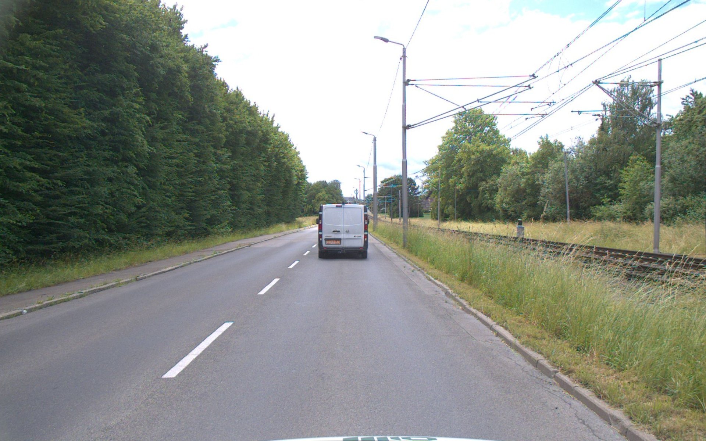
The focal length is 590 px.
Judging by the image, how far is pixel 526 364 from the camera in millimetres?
6311

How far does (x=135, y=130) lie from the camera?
23542mm

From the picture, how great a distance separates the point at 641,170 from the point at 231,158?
1322 inches

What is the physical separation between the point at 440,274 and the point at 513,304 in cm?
503

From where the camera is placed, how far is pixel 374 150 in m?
56.7

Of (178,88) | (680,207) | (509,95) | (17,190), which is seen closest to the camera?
(17,190)

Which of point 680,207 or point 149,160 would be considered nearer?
point 149,160

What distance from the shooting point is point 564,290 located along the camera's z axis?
7.72m

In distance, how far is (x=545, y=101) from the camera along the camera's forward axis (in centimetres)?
2568

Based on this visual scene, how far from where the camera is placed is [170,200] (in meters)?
29.1

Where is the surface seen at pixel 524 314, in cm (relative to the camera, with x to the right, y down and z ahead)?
(242, 136, 869)

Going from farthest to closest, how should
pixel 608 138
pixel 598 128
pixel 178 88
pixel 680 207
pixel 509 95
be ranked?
pixel 598 128 > pixel 608 138 > pixel 680 207 > pixel 178 88 > pixel 509 95

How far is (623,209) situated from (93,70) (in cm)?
4325

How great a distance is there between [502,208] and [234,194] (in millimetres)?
42740

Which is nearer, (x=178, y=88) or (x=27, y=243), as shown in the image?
(x=27, y=243)

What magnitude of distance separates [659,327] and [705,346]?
0.79 metres

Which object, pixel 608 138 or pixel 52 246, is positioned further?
pixel 608 138

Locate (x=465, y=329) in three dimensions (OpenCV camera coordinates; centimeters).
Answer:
(150, 150, 834)

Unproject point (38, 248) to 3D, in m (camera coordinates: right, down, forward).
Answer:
(-9.52, 0.89, 17.66)

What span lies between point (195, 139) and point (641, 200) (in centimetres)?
3516

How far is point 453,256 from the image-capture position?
16.1 metres

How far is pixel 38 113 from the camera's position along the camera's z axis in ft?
57.2

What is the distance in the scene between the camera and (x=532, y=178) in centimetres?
6895
